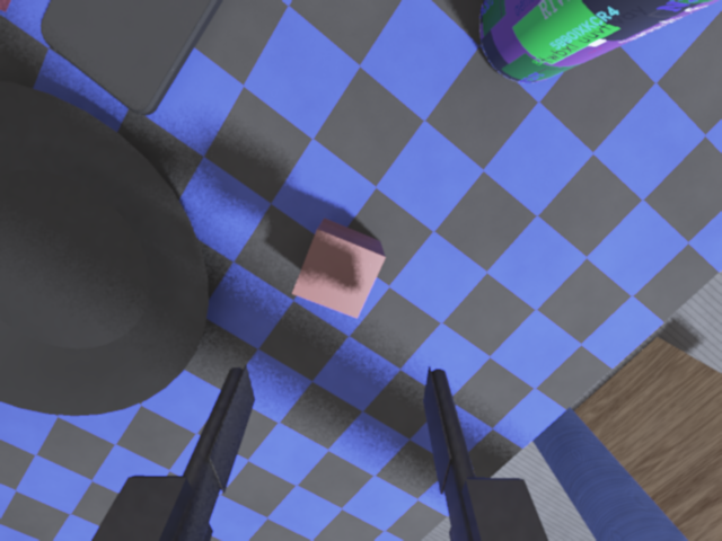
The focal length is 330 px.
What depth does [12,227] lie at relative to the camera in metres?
0.222

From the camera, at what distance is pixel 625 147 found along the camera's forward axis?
215mm

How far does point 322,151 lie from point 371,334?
0.138 m

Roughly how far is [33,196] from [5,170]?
0.068 feet

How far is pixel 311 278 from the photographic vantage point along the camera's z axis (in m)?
0.195

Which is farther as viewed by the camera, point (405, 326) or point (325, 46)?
point (405, 326)

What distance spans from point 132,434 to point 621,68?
453 millimetres

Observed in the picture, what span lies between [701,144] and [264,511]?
0.455m

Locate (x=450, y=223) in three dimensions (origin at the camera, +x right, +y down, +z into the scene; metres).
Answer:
(0.063, -0.033, 0.229)

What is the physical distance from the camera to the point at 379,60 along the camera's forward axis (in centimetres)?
19.8

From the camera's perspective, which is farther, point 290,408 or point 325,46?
point 290,408

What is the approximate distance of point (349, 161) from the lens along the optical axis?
0.216 meters

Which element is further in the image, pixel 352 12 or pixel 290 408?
pixel 290 408

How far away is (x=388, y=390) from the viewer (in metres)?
0.271

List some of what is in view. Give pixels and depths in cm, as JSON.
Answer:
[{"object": "cube", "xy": [340, 268], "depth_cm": 19.3}, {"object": "plate", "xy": [89, 264], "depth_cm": 23.1}]

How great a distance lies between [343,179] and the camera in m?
0.219

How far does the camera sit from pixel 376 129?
0.210 metres

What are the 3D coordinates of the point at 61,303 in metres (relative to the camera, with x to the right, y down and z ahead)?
(-0.220, 0.024, 0.240)
